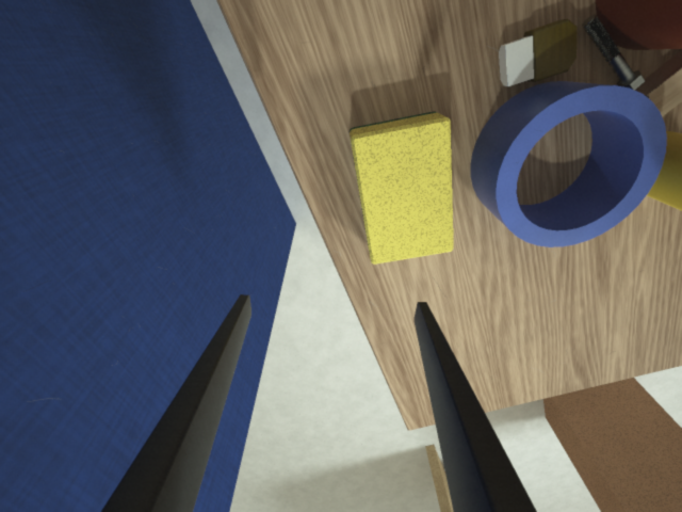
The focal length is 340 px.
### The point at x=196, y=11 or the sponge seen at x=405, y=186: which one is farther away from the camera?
the point at x=196, y=11

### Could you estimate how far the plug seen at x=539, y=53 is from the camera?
21.2 centimeters

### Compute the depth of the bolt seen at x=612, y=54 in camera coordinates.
21.7 centimeters

